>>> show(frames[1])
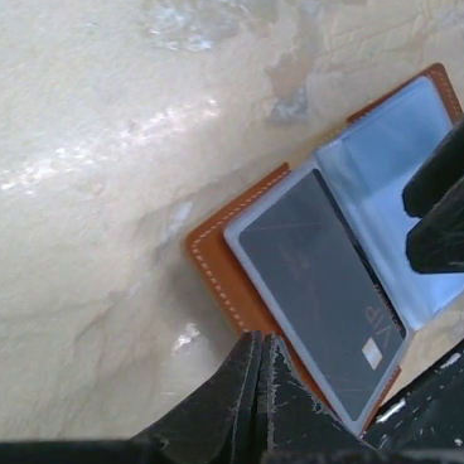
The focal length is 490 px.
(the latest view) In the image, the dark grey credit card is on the right.
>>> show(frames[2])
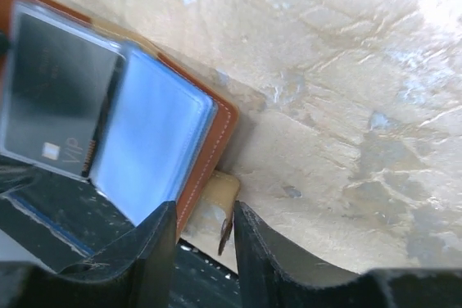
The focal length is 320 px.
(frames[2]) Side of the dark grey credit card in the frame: left.
